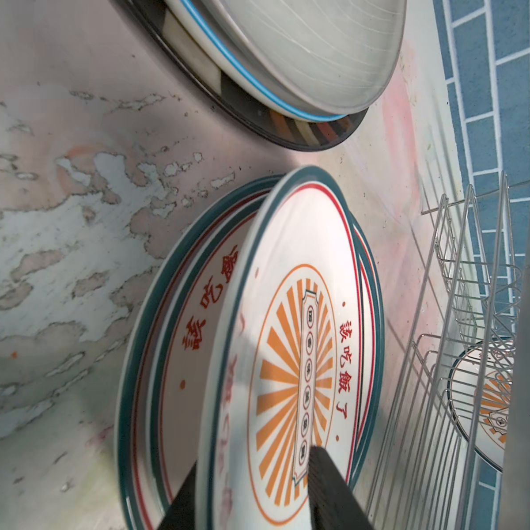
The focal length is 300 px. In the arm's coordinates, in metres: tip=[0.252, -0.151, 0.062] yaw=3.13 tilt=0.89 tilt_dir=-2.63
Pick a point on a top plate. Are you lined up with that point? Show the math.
Top plate: at (324, 45)
Going straight down, the gripper lands at: (242, 452)
Offset right in the picture ~ 0.059 m
Offset up in the picture ~ 0.153 m
Picture right, in the arm's axes = (cos(yaw), sin(yaw)) = (cos(3.13), sin(3.13)) = (-1.000, 0.012)
Picture up, in the arm's axes = (-sin(yaw), cos(yaw)) = (-0.012, -1.000)
Move = offset right * picture right + offset up * picture up = 0.059 * (-1.000, 0.012) + 0.153 * (-0.012, -1.000) = (-0.061, -0.152) m
New position = tip + move = (0.252, -0.151) + (-0.061, -0.152) = (0.191, -0.303) m
Distance to move = sqrt((-0.061)**2 + (-0.152)**2) = 0.164 m
Lined up (within 0.02 m)? 0.164 >= 0.02, so no
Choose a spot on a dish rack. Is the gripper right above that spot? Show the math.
Dish rack: at (421, 490)
Going straight down, the gripper lands at: (242, 452)
Offset right in the picture ~ 0.356 m
Offset up in the picture ~ -0.218 m
Picture right, in the arm's axes = (cos(yaw), sin(yaw)) = (cos(3.13), sin(3.13)) = (-1.000, 0.012)
Picture up, in the arm's axes = (-sin(yaw), cos(yaw)) = (-0.012, -1.000)
Move = offset right * picture right + offset up * picture up = 0.356 * (-1.000, 0.012) + (-0.218) * (-0.012, -1.000) = (-0.353, 0.222) m
New position = tip + move = (0.252, -0.151) + (-0.353, 0.222) = (-0.101, 0.071) m
Distance to move = sqrt((-0.353)**2 + 0.222**2) = 0.417 m
Lined up (within 0.02 m)? 0.417 >= 0.02, so no
